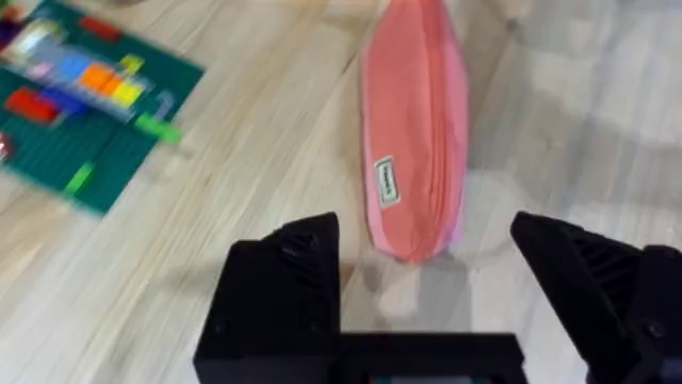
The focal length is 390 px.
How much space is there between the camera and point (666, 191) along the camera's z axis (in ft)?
1.251

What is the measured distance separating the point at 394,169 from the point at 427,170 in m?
0.033

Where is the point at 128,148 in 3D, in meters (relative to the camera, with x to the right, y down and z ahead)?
(-0.176, -0.040, 0.326)

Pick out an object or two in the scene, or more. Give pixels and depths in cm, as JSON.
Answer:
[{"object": "bag", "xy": [415, 149], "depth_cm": 28.2}]

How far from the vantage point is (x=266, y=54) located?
369mm

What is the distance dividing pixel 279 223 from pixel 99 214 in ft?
0.470

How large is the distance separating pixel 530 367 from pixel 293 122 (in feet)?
0.958

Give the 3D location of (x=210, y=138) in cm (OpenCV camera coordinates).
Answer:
(-11.2, -5.1, 34.0)

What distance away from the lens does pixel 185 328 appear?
29.9 cm

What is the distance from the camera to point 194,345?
297mm

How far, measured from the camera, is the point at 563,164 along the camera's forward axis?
375 millimetres

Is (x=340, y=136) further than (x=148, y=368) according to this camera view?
Yes

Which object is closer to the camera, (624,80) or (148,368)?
(148,368)

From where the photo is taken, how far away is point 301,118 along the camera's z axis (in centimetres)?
35.5

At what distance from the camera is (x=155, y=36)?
360mm

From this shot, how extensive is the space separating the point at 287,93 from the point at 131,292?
0.698 ft

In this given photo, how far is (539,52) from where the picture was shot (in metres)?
0.409

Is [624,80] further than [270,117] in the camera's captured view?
Yes
